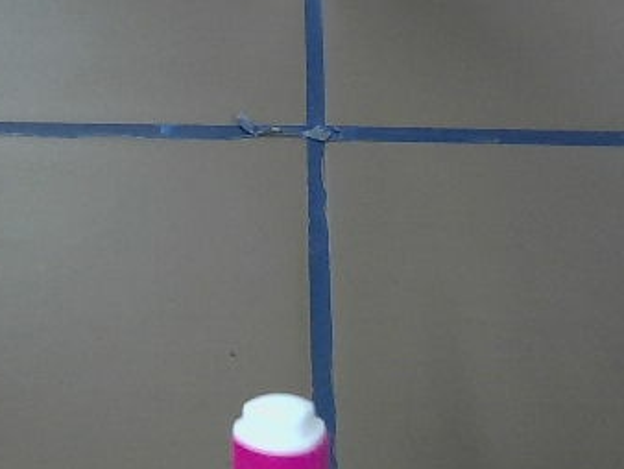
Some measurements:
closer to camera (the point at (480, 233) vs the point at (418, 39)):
the point at (480, 233)
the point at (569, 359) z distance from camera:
39.3 centimetres
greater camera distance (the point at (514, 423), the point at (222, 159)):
the point at (222, 159)
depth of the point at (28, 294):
38.6 centimetres
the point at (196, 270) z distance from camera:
40.1 centimetres
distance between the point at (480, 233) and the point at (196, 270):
13.9 centimetres
